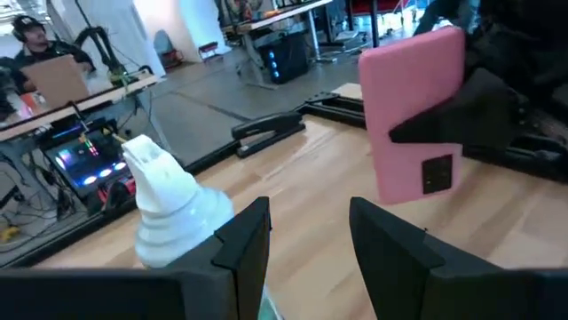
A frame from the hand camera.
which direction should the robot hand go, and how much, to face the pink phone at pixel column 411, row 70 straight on Shift 81 millimeters to the right and 47 millimeters up.
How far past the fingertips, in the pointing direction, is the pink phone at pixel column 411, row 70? 123 millimeters ahead.
